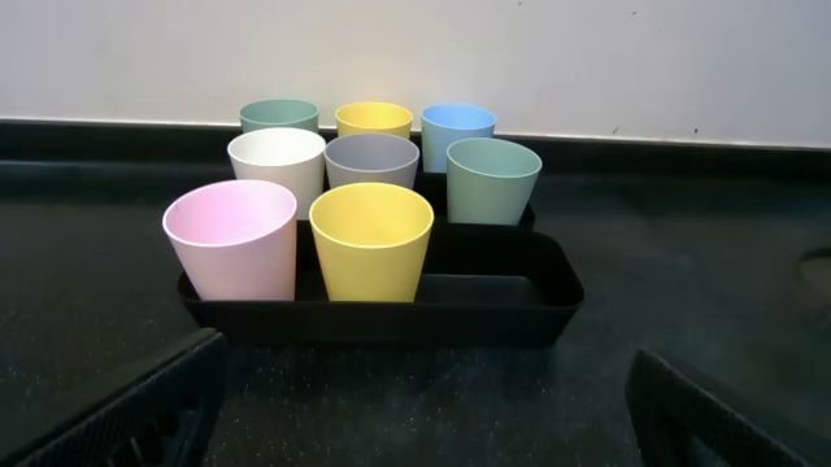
From the camera's point of view, is the blue cup at (x=471, y=117) or the black tray at (x=500, y=289) farther away?
the blue cup

Planning a pinch grasp on the stored yellow cup at (x=370, y=218): how wide is it?
around 3 inches

the green cup at (x=486, y=177) how wide
around 3 inches

